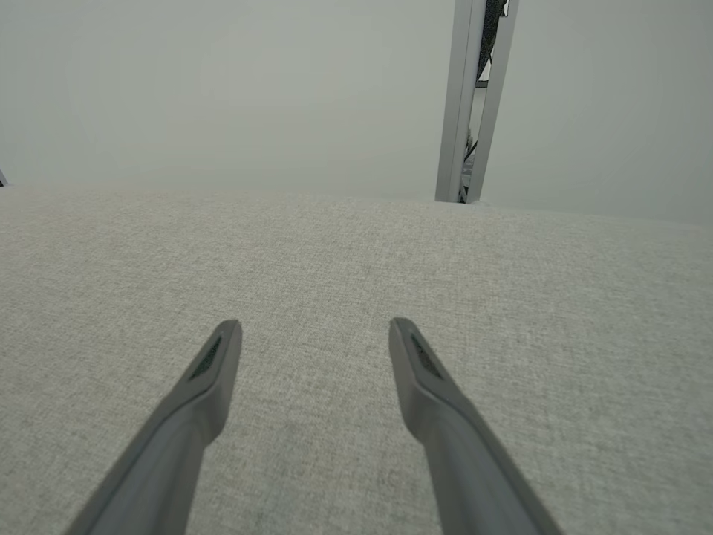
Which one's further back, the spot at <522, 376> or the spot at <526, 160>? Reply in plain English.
The spot at <526, 160> is farther.
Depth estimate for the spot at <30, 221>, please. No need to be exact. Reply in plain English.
Approximately 11 in.
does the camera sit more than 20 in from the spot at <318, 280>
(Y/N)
N.
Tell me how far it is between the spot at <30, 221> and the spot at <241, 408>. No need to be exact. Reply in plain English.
Around 12 in, point to point.
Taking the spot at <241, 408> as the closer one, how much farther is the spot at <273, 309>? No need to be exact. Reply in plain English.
My estimate is 2 in.
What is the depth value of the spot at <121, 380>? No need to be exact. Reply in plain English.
Roughly 6 in from the viewpoint.
